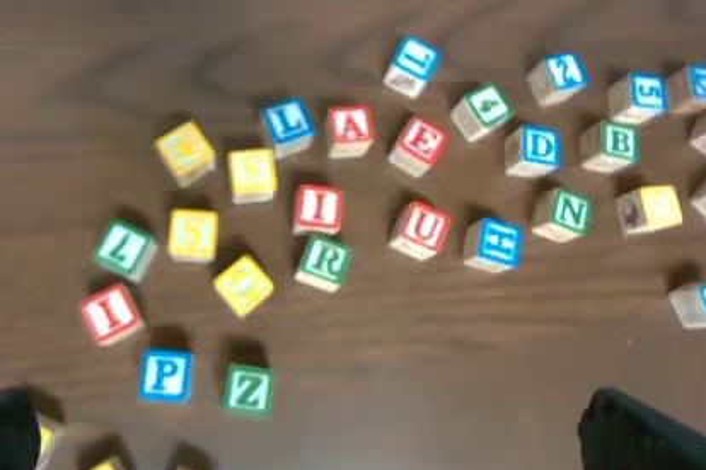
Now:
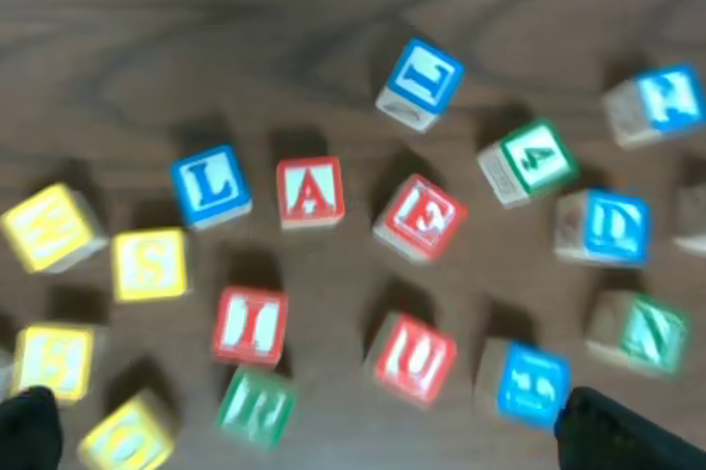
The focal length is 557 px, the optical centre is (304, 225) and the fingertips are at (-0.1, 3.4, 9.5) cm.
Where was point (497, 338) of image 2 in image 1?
[473, 223]
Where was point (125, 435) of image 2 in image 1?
[242, 277]
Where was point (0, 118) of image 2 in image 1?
[137, 89]
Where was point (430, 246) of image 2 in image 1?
[427, 158]
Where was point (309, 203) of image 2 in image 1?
[351, 132]
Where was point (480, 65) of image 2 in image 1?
[448, 57]
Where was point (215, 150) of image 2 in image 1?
[289, 101]
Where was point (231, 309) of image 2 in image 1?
[306, 197]
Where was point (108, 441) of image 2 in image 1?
[231, 281]
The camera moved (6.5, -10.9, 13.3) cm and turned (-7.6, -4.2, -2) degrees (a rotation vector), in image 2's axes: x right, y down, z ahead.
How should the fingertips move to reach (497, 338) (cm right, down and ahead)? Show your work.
Same point in image 1: (473, 223)
Lens distortion: small
Without the rotation = (473, 223) rotated by (7.6, 4.2, 2) degrees = (522, 154)
Parallax in y = 154 - 338 = -184 px
Pixels from centre = 154 - 225 = -71 px
Depth = (focal length * move down - pixels from centre * move ahead) / parallax = (557 * (-10.9) - (-71) * 13.3) / (-184) = (-6071.3 - (-944.3)) / (-184) = -5127 / (-184) = 27.9 cm
Right of the camera = (x - centre x) * depth / focal length = (497 - 304) * 27.9 / 557 = 9.7 cm
Down from the camera = (y - centre y) * depth / focal length = (338 - 225) * 27.9 / 557 = 5.7 cm
From the fingertips = (right, down, depth) - fingertips = (9.7, 5.7, 27.9) - (-0.1, 3.4, 9.5) = (9.8, 2.3, 18.4) cm
Between the fingers? no
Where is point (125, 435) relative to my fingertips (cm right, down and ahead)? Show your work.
Same point in image 1: (242, 277)
Lens distortion: small
Without the rotation = (242, 277) rotated by (7.6, 4.2, 2) degrees = (283, 201)
Parallax in y = 201 - 435 = -234 px
Pixels from centre = 201 - 225 = -24 px
Depth = (focal length * move down - pixels from centre * move ahead) / parallax = (557 * (-10.9) - (-24) * 13.3) / (-234) = (-6071.3 - (-319.2)) / (-234) = -5752.1 / (-234) = 24.6 cm
Right of the camera: about -8.0 cm
Down from the camera: about 9.4 cm
From the fingertips = (right, down, depth) - fingertips = (-8.0, 9.4, 24.6) - (-0.1, 3.4, 9.5) = (-7.9, 6.0, 15.1) cm
Between the fingers? no
